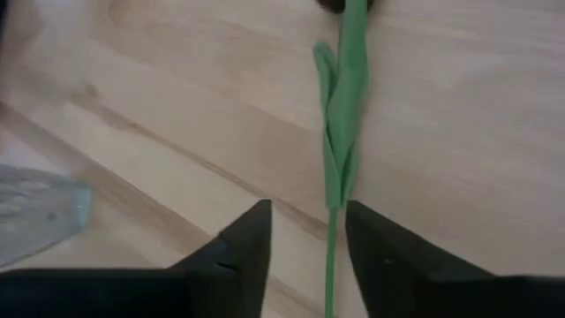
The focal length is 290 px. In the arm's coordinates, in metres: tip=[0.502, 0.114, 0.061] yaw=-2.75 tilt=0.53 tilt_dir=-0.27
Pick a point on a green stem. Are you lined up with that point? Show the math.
Green stem: at (332, 228)
Going straight down, the gripper lands at: (344, 190)
Error right in the picture ≈ -0.008 m
Error up in the picture ≈ -0.024 m
Picture right, in the arm's axes = (cos(yaw), sin(yaw)) = (cos(-2.75), sin(-2.75)) = (-0.924, -0.382)
Picture up, in the arm's axes = (-sin(yaw), cos(yaw)) = (0.382, -0.924)
Move = error right · picture right + error up · picture up = -0.008 · (-0.924, -0.382) + (-0.024) · (0.382, -0.924) = (-0.002, 0.025) m
Target = tip + move = (0.502, 0.114) + (-0.002, 0.025) = (0.500, 0.139) m
Length of the move = √((-0.002)² + 0.025²) = 0.025 m
Lined up (within 0.02 m)? 0.025 ≥ 0.02, so no
